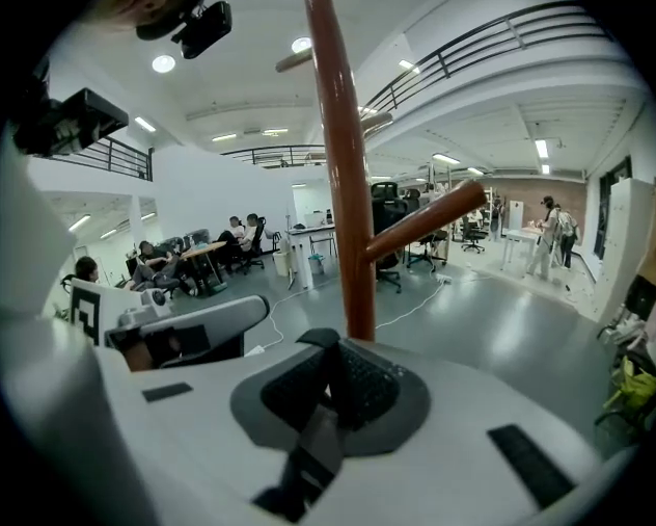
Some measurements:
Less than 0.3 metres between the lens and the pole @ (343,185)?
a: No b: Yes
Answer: b
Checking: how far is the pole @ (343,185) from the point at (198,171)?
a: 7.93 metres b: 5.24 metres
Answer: b
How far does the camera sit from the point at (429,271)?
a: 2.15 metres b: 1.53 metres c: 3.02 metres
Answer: a
